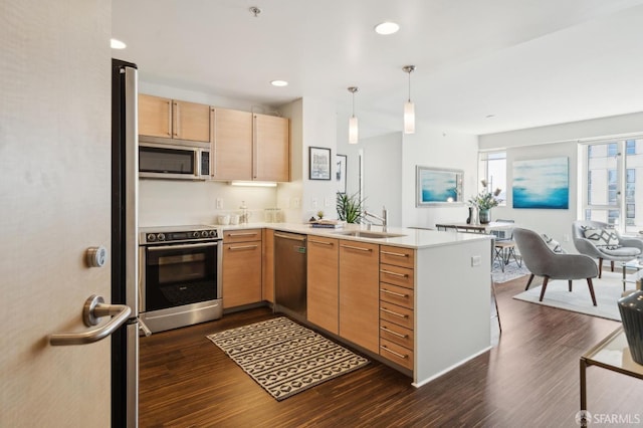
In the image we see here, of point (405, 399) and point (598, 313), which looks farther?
point (598, 313)

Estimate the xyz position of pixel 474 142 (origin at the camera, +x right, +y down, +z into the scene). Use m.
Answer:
(3.34, -1.57, 7.58)

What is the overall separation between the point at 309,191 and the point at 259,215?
2.47ft

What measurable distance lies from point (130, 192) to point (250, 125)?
3008 millimetres

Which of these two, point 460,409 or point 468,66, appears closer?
point 460,409

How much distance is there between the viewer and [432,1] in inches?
85.7

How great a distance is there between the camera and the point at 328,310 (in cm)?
302

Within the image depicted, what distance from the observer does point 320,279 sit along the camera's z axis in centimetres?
311

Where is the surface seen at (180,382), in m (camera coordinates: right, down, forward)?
(-0.96, 1.14, 2.37)

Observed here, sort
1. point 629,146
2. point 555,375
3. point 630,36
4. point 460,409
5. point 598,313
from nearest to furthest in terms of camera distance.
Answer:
point 460,409
point 555,375
point 630,36
point 598,313
point 629,146

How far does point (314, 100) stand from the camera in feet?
14.3

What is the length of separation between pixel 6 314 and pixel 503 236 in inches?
319

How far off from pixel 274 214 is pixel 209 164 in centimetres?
112

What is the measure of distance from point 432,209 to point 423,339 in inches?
186

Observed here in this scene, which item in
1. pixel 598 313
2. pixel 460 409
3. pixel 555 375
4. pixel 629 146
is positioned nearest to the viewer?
pixel 460 409

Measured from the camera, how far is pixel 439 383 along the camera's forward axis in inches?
91.2

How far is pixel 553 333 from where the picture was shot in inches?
126

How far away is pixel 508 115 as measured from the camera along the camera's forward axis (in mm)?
5719

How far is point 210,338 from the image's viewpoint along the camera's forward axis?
311 cm

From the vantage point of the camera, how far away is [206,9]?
7.53 feet

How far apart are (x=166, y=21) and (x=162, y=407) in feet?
8.36

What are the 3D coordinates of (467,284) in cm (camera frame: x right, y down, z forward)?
(110, 53, 262)

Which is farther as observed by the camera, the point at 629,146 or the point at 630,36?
the point at 629,146
